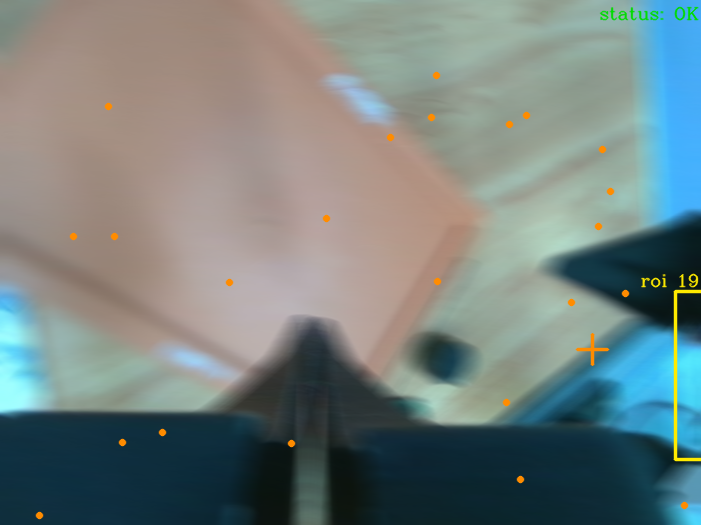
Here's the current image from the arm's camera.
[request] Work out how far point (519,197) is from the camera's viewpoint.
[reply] 51.6 cm.
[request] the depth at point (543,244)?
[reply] 55.1 cm.
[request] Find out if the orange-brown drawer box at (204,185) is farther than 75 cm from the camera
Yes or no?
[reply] No.
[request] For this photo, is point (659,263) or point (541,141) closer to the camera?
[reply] Point (659,263).
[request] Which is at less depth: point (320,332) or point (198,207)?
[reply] Point (320,332).
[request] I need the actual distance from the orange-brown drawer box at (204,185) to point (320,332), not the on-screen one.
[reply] 22.4 cm.
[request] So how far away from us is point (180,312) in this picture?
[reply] 33.6 cm.
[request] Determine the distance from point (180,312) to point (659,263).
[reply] 31.1 cm.
